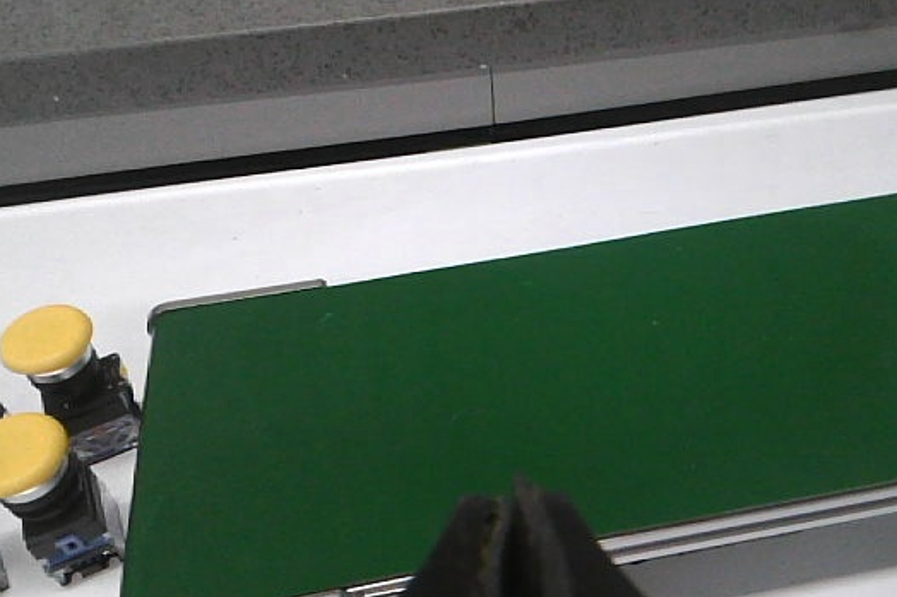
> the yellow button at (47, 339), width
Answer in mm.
~37 mm.
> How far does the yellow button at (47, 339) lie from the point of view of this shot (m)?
~0.360 m.
